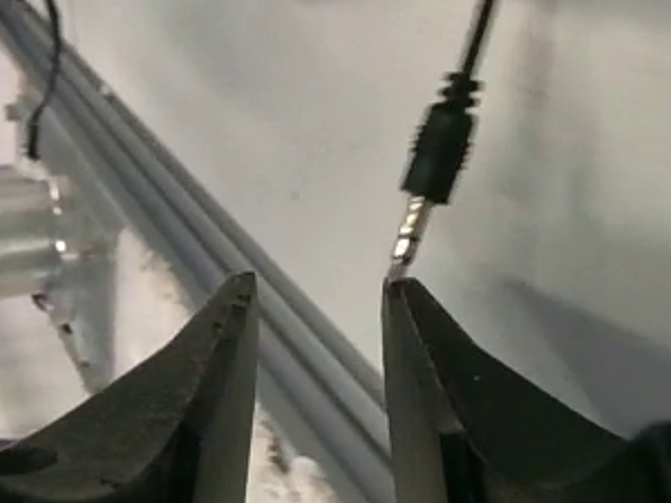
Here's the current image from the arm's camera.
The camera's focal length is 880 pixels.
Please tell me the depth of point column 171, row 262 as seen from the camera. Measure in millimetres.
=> Its depth is about 312 mm.
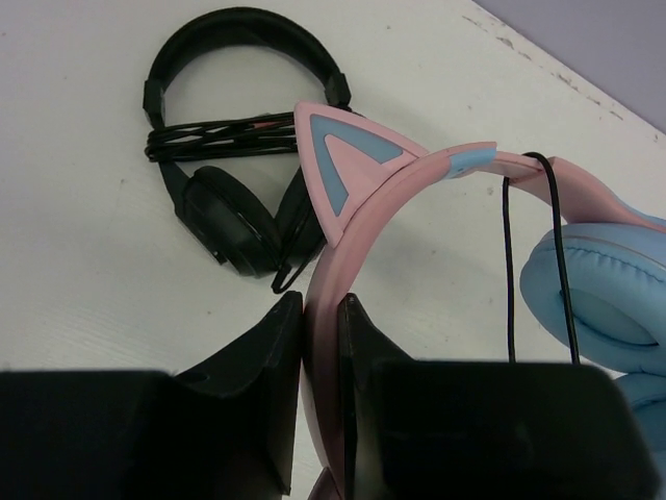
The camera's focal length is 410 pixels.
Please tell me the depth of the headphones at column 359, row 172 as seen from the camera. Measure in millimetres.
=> Its depth is about 144 mm.
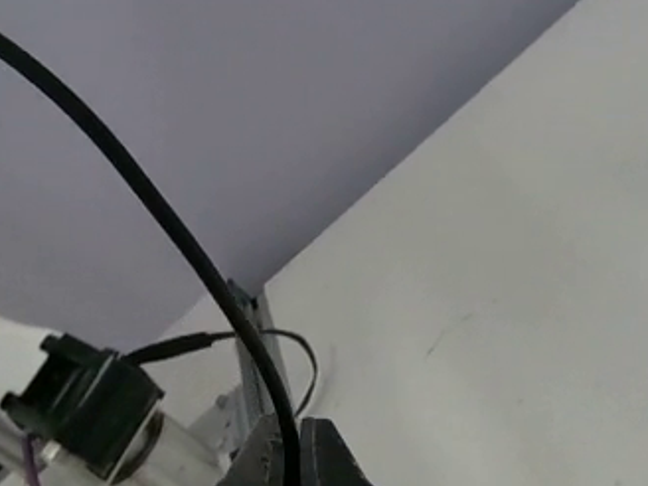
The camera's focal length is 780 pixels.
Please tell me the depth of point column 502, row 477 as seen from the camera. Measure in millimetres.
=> Its depth is about 411 mm.
